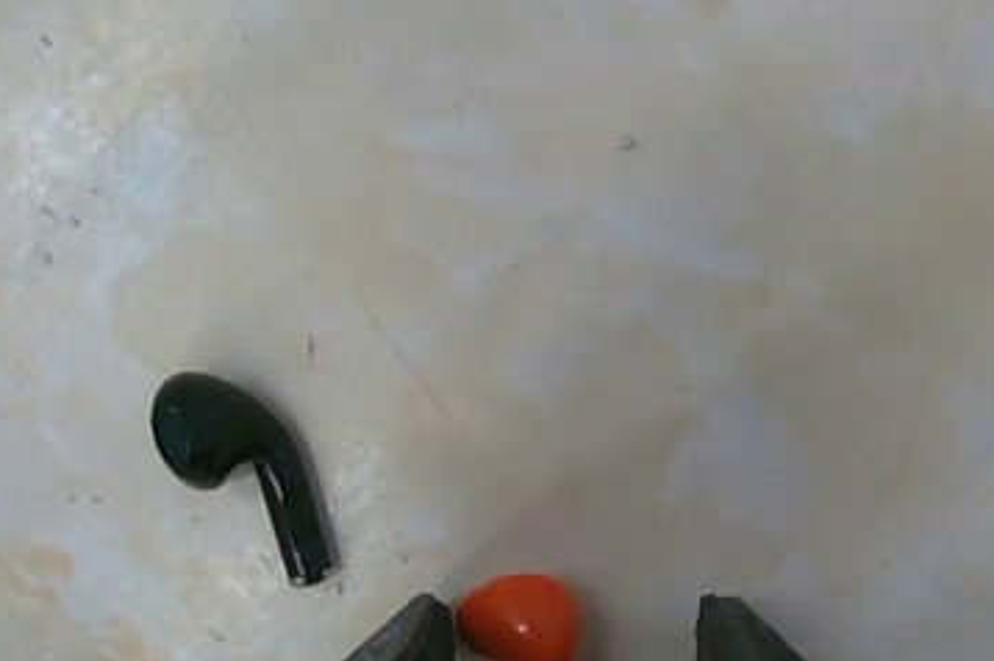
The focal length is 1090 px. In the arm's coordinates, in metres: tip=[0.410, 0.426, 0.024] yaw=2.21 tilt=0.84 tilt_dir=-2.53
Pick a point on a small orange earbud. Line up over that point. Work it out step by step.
Small orange earbud: at (517, 617)
Going straight down, the gripper lands at: (580, 620)
Error right in the picture ≈ -0.009 m
Error up in the picture ≈ 0.000 m
Picture right, in the arm's axes = (cos(yaw), sin(yaw)) = (cos(2.21), sin(2.21)) = (-0.597, 0.803)
Picture up, in the arm's axes = (-sin(yaw), cos(yaw)) = (-0.803, -0.597)
Move = error right × picture right + error up × picture up = -0.009 × (-0.597, 0.803) + 0.000 × (-0.803, -0.597) = (0.005, -0.007) m
Goal = tip + move = (0.410, 0.426) + (0.005, -0.007) = (0.415, 0.419) m
Distance to move = √(0.005² + (-0.007)²) = 0.009 m
Lined up to begin with (within 0.02 m)? 0.009 < 0.02, so yes
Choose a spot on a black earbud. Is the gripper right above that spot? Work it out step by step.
Black earbud: at (209, 423)
Going straight down, the gripper lands at: (580, 620)
Error right in the picture ≈ -0.048 m
Error up in the picture ≈ 0.026 m
Picture right, in the arm's axes = (cos(yaw), sin(yaw)) = (cos(2.21), sin(2.21)) = (-0.597, 0.803)
Picture up, in the arm's axes = (-sin(yaw), cos(yaw)) = (-0.803, -0.597)
Move = error right × picture right + error up × picture up = -0.048 × (-0.597, 0.803) + 0.026 × (-0.803, -0.597) = (0.008, -0.054) m
Goal = tip + move = (0.410, 0.426) + (0.008, -0.054) = (0.418, 0.372) m
Distance to move = √(0.008² + (-0.054)²) = 0.055 m
Lined up (within 0.02 m)? 0.055 ≥ 0.02, so no
